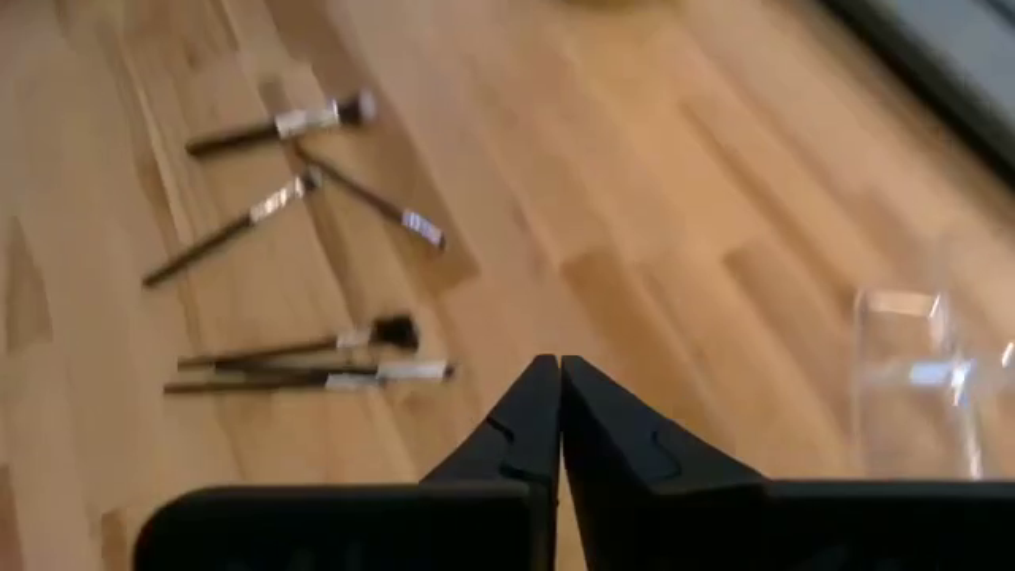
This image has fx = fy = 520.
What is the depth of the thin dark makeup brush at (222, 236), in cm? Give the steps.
Physical span ≈ 13.7 cm
Edges: (146, 286), (319, 174)
Span in the image = sqrt((319 - 146)^2 + (286 - 174)^2) = 206 px
Distance from the camera = focal length * physical span / span in the image = 520 * 13.7 / 206 = 34.6 cm
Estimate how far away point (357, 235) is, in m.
0.35
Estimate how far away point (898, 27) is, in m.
0.36
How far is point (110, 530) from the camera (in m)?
0.29
